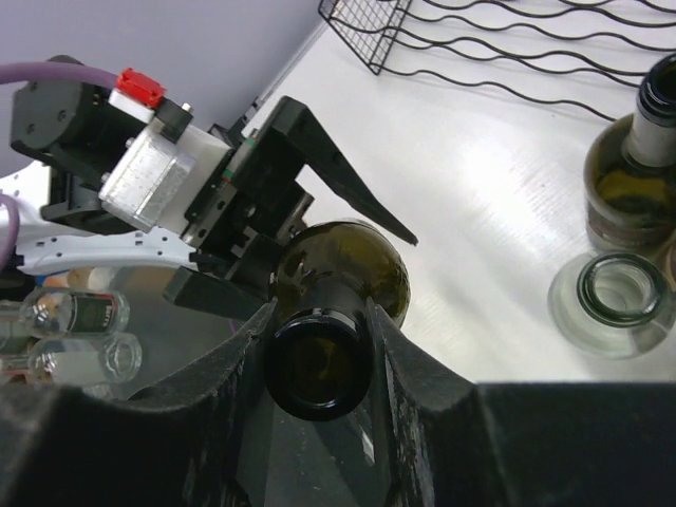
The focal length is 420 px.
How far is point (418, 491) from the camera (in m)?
0.029
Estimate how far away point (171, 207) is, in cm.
22.9
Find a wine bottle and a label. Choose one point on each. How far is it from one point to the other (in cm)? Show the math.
Wine bottle: pixel (55, 312), depth ≈ 72.0 cm
Label: pixel (95, 311), depth ≈ 74.9 cm
Difference in the image plane ≈ 5.4 cm
Depth difference = 74.9 - 72.0 = 2.9 cm
Straight-line distance = √(difference in the image plane² + depth difference²) = √(5.4² + 2.9²) = 6.1 cm
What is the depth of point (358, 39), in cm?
62.9
